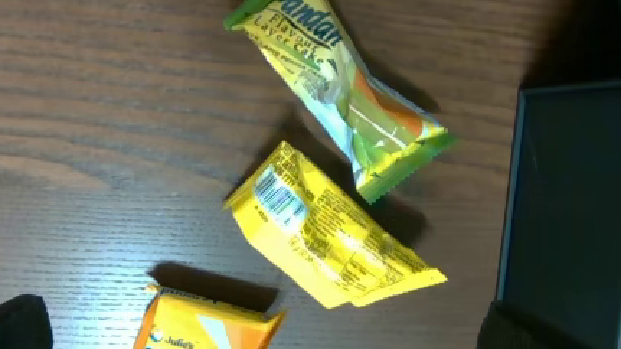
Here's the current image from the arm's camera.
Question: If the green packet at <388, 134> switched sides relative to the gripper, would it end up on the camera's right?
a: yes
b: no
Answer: b

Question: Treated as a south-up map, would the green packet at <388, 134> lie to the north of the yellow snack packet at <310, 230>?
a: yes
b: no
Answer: b

